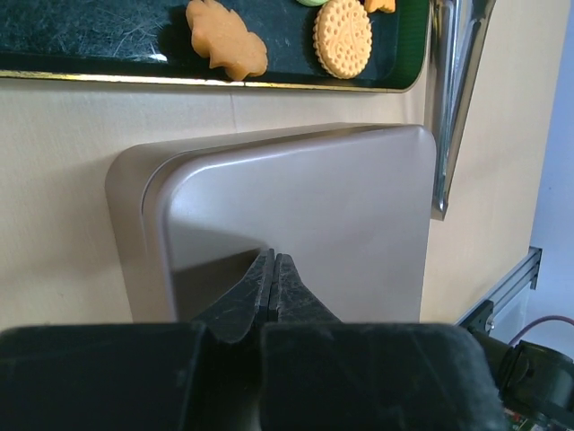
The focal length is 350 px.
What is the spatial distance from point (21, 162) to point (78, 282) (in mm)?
59

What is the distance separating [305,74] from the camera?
0.224m

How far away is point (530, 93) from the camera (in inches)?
19.26

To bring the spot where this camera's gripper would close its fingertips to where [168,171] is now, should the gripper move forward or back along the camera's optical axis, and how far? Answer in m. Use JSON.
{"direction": "back", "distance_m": 0.025}

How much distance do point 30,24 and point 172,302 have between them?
0.120 meters

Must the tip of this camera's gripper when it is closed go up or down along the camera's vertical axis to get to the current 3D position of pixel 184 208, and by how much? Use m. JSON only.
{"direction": "up", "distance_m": 0.020}

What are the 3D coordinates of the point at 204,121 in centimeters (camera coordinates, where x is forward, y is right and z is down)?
(19.0, -4.6, -5.4)

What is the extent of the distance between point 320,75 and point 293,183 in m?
0.112

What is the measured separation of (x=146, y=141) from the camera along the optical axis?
6.82 inches

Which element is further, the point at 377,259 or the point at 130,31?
the point at 377,259

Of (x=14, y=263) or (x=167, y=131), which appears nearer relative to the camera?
(x=14, y=263)

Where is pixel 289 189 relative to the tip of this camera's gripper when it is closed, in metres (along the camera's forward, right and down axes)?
(0.002, 0.006, -0.029)

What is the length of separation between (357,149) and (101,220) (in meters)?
0.130

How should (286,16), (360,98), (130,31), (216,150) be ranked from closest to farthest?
(216,150) < (130,31) < (286,16) < (360,98)

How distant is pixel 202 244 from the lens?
0.429 feet

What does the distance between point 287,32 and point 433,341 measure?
216 millimetres

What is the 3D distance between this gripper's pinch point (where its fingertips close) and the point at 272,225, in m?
0.014

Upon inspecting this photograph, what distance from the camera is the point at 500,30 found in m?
0.388

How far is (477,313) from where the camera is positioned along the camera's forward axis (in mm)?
530

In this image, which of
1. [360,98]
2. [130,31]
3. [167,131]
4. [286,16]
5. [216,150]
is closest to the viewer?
[216,150]

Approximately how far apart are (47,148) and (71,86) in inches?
1.11

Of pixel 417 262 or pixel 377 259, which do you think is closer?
pixel 377 259

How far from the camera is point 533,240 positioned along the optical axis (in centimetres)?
66.4

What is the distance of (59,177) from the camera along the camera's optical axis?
153mm

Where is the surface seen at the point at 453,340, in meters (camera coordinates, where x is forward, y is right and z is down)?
(0.032, 0.015, 0.011)

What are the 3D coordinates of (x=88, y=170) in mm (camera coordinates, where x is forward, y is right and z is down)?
(160, -92, -23)

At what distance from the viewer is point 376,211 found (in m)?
0.196
